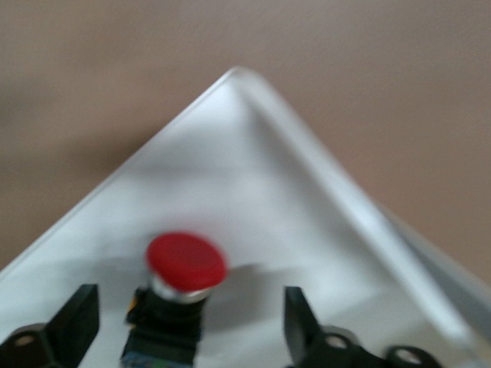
tool tip to the red button near (187, 265) along axis:
40 mm
the red button near (187, 265) lateral displacement:
left: 7 mm
